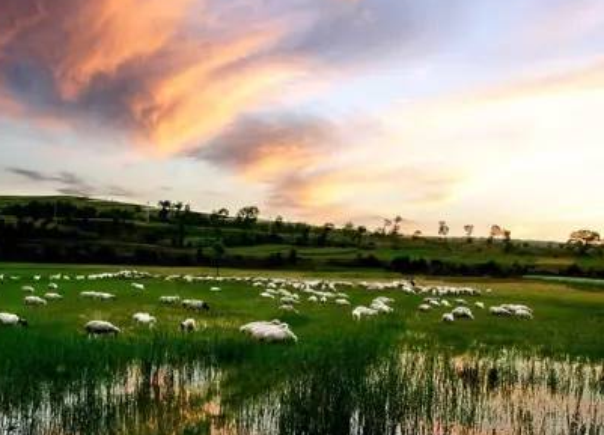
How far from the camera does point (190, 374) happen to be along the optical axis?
14646mm

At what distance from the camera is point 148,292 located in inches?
1485

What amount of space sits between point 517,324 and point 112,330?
19.8 m

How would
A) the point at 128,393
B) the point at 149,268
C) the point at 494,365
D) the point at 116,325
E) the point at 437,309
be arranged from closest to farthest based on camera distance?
the point at 128,393 < the point at 494,365 < the point at 116,325 < the point at 437,309 < the point at 149,268

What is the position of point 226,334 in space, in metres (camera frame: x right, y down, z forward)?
(-2.59, 4.05, 19.95)

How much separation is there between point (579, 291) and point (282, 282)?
1210 inches

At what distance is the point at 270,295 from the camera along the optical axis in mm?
36999

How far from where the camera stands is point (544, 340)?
23479 mm

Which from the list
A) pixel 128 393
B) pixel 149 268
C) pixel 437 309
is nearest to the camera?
pixel 128 393

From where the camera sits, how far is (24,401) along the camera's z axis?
10.5 meters

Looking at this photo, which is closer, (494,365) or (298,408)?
(298,408)

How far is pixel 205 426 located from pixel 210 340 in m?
7.92

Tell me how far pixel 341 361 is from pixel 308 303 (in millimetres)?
21157

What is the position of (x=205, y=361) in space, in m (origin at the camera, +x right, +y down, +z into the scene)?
(-2.69, 4.05, 16.15)

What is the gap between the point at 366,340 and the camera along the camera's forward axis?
61.2 ft

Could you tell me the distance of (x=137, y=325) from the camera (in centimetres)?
2137

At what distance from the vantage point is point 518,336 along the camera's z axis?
80.5 feet

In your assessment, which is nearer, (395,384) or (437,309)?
(395,384)

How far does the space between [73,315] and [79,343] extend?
9323mm

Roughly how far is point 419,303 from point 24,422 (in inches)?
1294

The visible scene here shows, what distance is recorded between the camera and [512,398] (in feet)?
45.5

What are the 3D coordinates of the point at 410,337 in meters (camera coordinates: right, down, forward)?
(4.11, 4.62, 22.48)

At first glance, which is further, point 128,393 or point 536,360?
point 536,360
